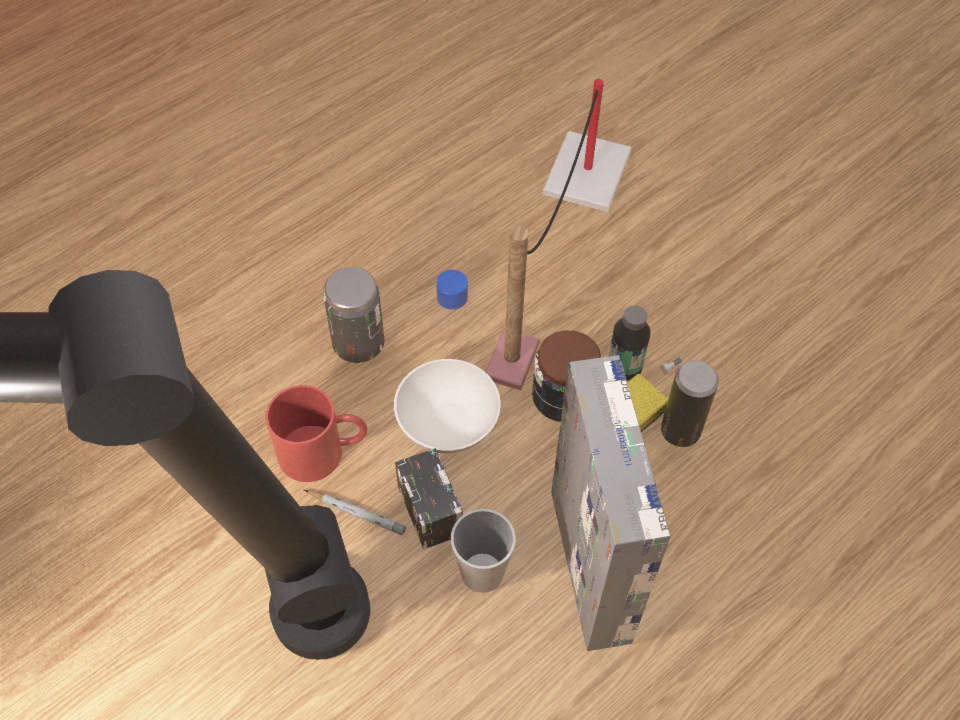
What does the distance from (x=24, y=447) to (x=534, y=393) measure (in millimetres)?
664

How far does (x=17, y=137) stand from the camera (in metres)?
1.76

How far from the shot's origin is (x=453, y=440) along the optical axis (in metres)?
1.46

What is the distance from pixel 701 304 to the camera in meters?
1.59

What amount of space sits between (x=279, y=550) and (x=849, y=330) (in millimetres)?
882

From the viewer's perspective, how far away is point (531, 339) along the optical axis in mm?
1537

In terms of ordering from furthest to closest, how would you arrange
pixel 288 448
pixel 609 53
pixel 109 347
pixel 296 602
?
pixel 609 53 → pixel 288 448 → pixel 296 602 → pixel 109 347

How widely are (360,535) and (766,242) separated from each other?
0.73 metres

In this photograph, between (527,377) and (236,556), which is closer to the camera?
(236,556)

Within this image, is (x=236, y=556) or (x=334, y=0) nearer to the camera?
(x=236, y=556)

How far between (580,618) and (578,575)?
6.3 cm

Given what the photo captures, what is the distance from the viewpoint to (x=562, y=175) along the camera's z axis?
1.70 m

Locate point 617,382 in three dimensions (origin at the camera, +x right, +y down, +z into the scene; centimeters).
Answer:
(14.1, 2.3, 115.9)

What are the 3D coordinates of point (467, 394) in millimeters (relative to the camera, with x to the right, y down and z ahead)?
(-17, 46, 1494)

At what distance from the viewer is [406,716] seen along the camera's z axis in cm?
127.3

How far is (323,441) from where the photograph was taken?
53.85 inches

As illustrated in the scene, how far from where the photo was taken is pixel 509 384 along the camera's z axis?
59.24 inches

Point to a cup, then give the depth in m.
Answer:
(482, 548), 1.367 m

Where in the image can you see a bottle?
(631, 340)
